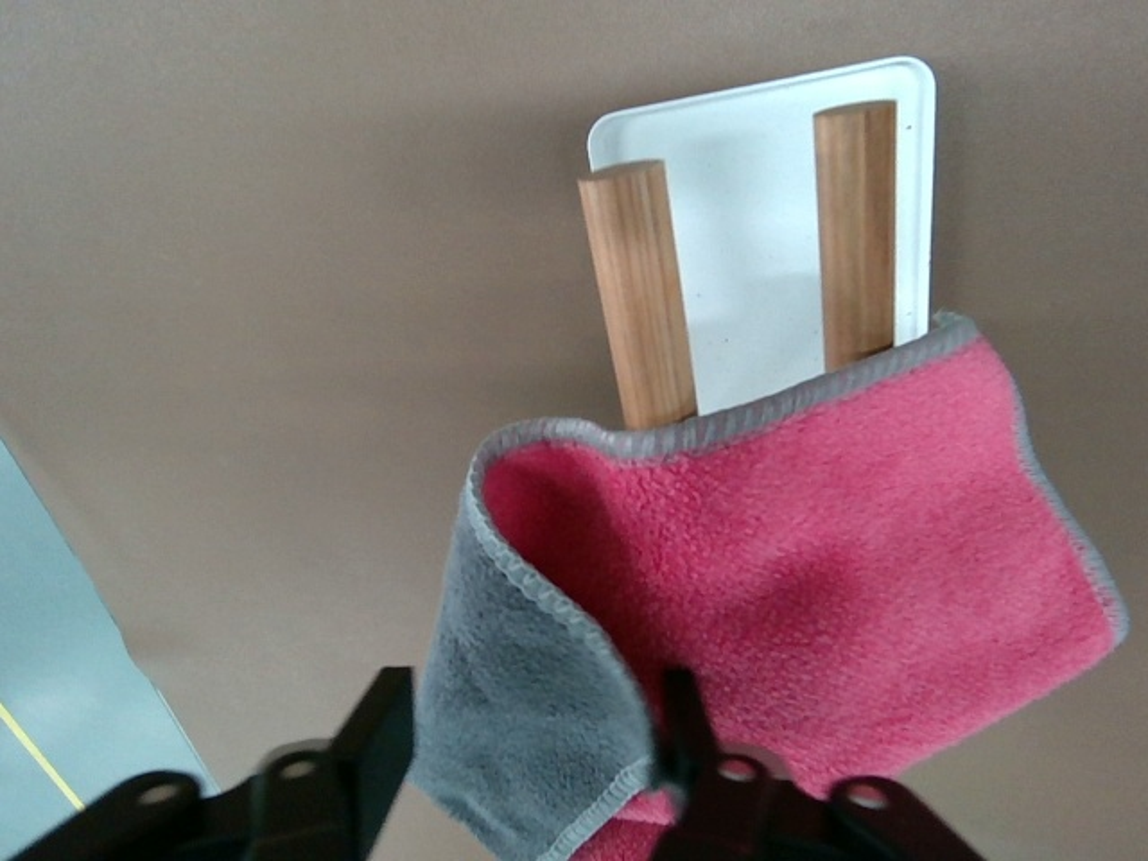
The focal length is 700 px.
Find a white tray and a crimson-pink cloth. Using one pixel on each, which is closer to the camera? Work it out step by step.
White tray: at (736, 147), depth ≈ 22.2 cm
Crimson-pink cloth: at (867, 569), depth ≈ 14.2 cm
Comparison: 14.2 < 22.2
Closer: crimson-pink cloth
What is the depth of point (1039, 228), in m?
0.22
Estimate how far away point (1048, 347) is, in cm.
23.4
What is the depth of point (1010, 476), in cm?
15.6
